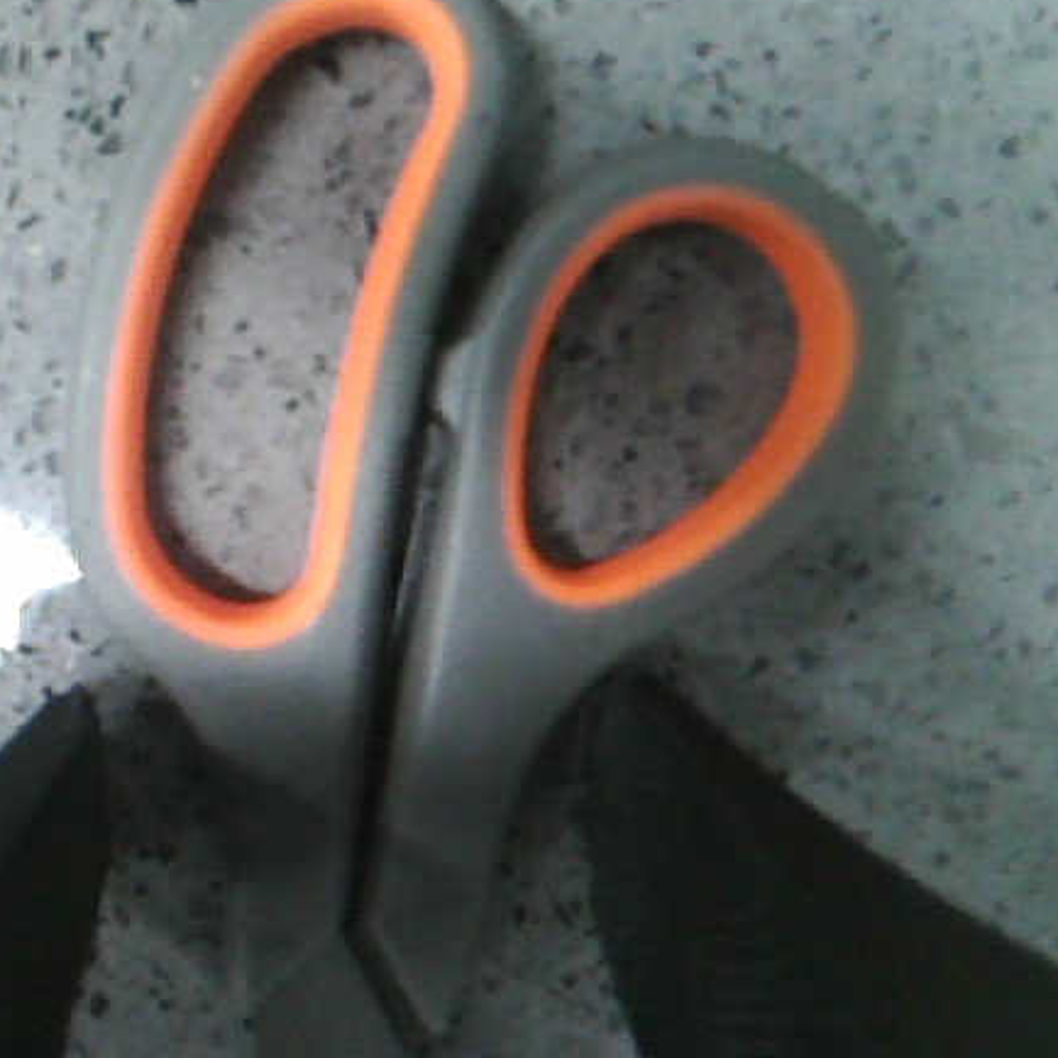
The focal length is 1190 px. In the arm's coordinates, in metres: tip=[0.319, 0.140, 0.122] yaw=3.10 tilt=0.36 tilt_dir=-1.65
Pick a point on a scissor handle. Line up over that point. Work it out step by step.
Scissor handle: pixel (516, 629)
Going straight down, the gripper lands at: (360, 771)
Gap right in the picture: about 0.016 m
Gap up in the picture: about 0.013 m
Picture right, in the arm's axes = (cos(yaw), sin(yaw)) = (cos(3.10), sin(3.10)) = (-0.999, 0.042)
Picture up, in the arm's axes = (-sin(yaw), cos(yaw)) = (-0.042, -0.999)
Move = gap right * picture right + gap up * picture up = 0.016 * (-0.999, 0.042) + 0.013 * (-0.042, -0.999) = (-0.017, -0.012) m
Goal = tip + move = (0.319, 0.140) + (-0.017, -0.012) = (0.302, 0.128) m
Length of the move = sqrt((-0.017)^2 + (-0.012)^2) = 0.021 m
Lined up to begin with (within 0.02 m)? 0.021 >= 0.02, so no
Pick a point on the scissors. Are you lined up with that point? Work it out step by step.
Scissors: pixel (375, 702)
Going straight down, the gripper lands at: (360, 771)
Gap right in the picture: about 0.002 m
Gap up in the picture: about 0.006 m
Picture right, in the arm's axes = (cos(yaw), sin(yaw)) = (cos(3.10), sin(3.10)) = (-0.999, 0.042)
Picture up, in the arm's axes = (-sin(yaw), cos(yaw)) = (-0.042, -0.999)
Move = gap right * picture right + gap up * picture up = 0.002 * (-0.999, 0.042) + 0.006 * (-0.042, -0.999) = (-0.002, -0.006) m
Goal = tip + move = (0.319, 0.140) + (-0.002, -0.006) = (0.317, 0.134) m
Length of the move = sqrt((-0.002)^2 + (-0.006)^2) = 0.006 m
Lined up (within 0.02 m)? 0.006 < 0.02, so yes
